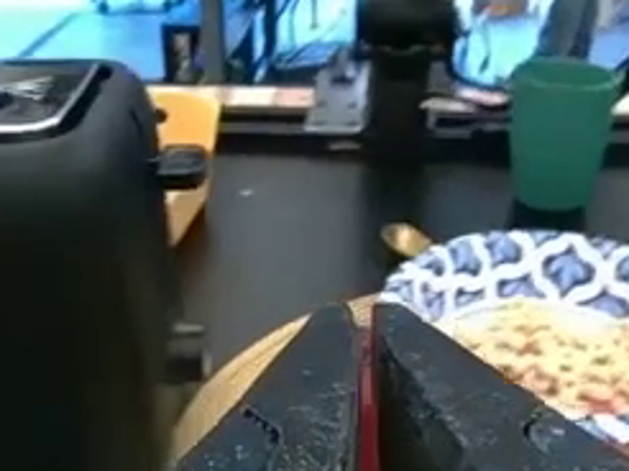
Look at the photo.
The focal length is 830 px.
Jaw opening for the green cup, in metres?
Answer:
0.074 m
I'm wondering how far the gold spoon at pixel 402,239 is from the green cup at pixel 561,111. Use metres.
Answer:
0.147 m
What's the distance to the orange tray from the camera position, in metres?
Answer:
0.647 m
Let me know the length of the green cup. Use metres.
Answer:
0.113 m
